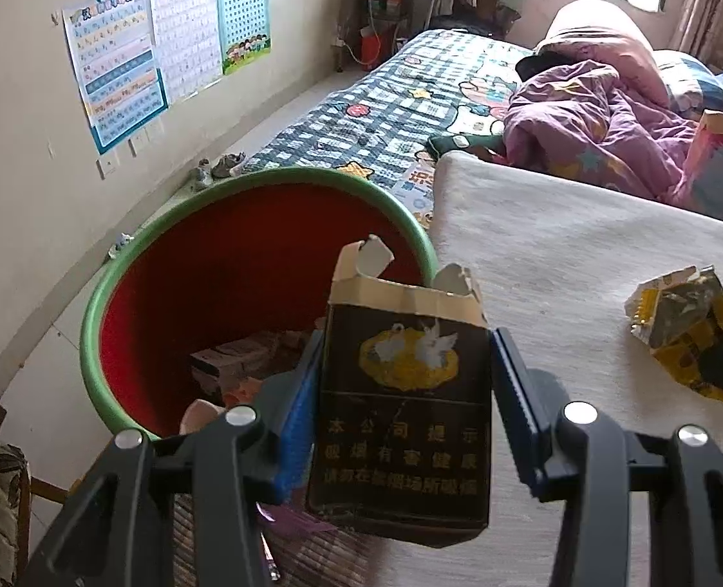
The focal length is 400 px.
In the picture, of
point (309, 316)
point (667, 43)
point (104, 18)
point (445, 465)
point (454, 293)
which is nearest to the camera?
point (445, 465)

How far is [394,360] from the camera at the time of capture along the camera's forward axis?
4.20 inches

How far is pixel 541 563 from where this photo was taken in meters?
0.17

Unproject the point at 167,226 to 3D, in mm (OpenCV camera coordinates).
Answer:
(-160, -49, 294)

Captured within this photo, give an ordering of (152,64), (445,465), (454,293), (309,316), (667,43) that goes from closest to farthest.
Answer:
(445,465) → (454,293) → (309,316) → (152,64) → (667,43)

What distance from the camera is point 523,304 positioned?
0.959 ft

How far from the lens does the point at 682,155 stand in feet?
2.81

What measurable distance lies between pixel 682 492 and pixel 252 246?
34.4cm

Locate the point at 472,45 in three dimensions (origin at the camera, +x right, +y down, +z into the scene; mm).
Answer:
(565, -1304, 1736)

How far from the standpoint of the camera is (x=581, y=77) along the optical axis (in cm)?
103.7

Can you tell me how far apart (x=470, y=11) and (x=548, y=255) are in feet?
9.00

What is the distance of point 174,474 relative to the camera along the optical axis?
0.07 m

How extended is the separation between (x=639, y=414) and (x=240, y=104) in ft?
7.02

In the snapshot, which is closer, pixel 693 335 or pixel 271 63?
pixel 693 335

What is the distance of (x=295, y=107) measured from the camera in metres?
2.19

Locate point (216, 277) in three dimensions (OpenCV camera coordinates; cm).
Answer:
(-13.4, -1.1, 35.0)

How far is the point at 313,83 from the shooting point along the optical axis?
2403mm

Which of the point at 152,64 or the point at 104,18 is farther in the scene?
the point at 152,64

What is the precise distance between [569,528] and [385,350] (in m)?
0.07

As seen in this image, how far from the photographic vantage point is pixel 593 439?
0.07m

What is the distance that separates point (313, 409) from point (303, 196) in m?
0.24

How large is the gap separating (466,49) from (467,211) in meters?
1.78

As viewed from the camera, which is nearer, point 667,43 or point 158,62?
point 158,62
